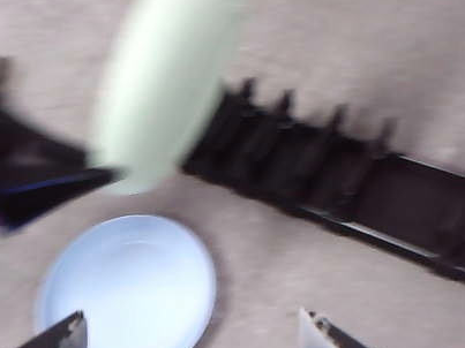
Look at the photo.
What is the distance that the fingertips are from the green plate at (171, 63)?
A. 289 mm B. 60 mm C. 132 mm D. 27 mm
A. 289 mm
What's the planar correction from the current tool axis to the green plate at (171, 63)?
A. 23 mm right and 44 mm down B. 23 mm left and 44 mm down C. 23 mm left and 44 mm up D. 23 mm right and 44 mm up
C. 23 mm left and 44 mm up
